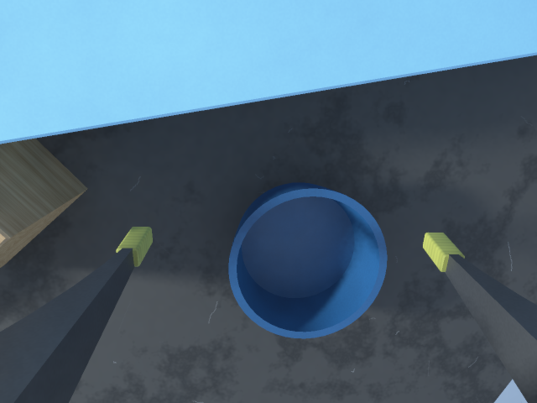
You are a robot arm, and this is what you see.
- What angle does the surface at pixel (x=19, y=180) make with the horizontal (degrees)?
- 90 deg.
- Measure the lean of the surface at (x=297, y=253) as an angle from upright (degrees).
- 90 deg.
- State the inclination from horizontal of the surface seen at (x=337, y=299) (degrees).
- 83 deg.
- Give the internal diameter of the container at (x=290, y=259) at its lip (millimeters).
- 68 mm.
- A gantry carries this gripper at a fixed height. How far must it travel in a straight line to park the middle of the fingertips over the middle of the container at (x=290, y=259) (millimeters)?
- 28 mm.
